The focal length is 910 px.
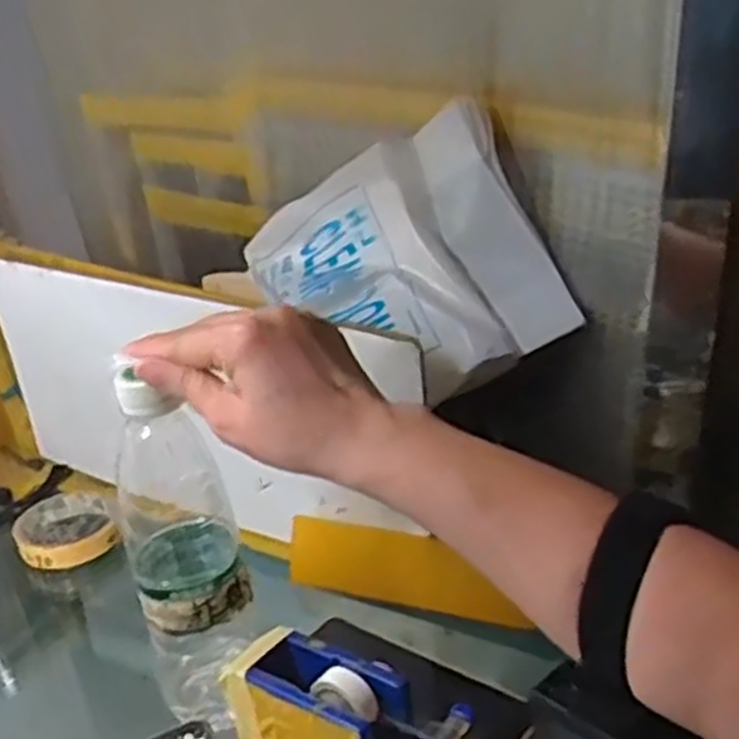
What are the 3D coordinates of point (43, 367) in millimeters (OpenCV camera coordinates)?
(-288, 0, 806)

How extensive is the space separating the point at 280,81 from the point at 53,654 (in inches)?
24.54

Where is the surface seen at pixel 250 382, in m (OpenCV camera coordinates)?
(-0.055, 0.007, 0.419)

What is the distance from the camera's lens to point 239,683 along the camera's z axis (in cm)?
47.2

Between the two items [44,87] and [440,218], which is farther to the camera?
[44,87]

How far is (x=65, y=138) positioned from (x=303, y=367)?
0.64 meters

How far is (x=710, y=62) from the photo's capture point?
17.86 inches

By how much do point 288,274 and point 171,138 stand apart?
0.736 feet

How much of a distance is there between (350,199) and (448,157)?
80 millimetres

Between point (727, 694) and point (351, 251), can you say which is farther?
point (351, 251)

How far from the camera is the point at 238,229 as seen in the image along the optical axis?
83.4 cm

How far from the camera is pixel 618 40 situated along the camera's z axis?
1.861ft

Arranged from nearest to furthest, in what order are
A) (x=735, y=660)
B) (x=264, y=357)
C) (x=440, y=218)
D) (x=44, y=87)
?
(x=735, y=660), (x=264, y=357), (x=440, y=218), (x=44, y=87)

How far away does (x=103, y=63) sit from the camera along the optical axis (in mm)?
874

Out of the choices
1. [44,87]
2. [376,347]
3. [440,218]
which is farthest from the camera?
[44,87]

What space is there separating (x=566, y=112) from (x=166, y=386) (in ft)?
1.05

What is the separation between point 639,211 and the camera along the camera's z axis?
57.8cm

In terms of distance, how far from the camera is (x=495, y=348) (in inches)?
24.04

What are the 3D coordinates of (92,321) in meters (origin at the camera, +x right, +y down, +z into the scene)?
(-0.219, -0.037, 0.726)

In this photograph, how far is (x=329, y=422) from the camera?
413mm

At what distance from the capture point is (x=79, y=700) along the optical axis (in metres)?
0.97

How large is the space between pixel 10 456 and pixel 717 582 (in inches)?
27.27

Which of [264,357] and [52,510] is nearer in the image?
[264,357]
